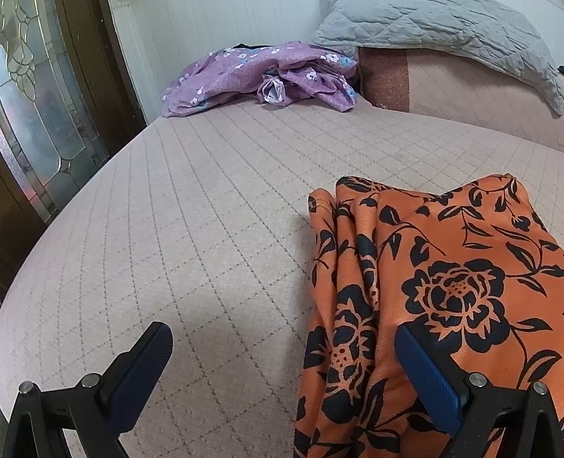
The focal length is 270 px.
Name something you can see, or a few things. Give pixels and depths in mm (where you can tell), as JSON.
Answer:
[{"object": "grey pillow", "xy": [433, 17]}, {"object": "orange garment", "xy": [476, 297], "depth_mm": 113}, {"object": "purple garment", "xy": [265, 73], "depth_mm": 451}, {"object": "quilted bed", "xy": [197, 219], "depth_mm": 271}]

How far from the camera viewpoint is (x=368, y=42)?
0.405m

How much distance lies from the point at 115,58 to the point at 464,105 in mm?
1122

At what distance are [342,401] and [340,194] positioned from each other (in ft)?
0.518

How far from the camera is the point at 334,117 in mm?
438

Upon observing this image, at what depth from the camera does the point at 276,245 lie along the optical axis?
0.761 feet

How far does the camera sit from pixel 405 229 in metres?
0.151

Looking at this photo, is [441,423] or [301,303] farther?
[301,303]

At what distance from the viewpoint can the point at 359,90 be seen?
1.828 feet

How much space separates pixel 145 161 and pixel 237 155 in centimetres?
18.8

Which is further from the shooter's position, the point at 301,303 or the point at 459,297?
the point at 301,303

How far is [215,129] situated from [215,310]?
0.371 m

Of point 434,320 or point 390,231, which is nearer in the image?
point 434,320

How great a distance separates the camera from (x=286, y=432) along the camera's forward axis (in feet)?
0.390

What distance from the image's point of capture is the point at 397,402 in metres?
0.085

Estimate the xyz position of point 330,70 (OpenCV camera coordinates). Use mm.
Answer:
(93, -309, 438)

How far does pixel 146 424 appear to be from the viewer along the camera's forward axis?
0.122 metres

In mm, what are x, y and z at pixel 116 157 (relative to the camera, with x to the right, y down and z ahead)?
(-358, -161, 477)
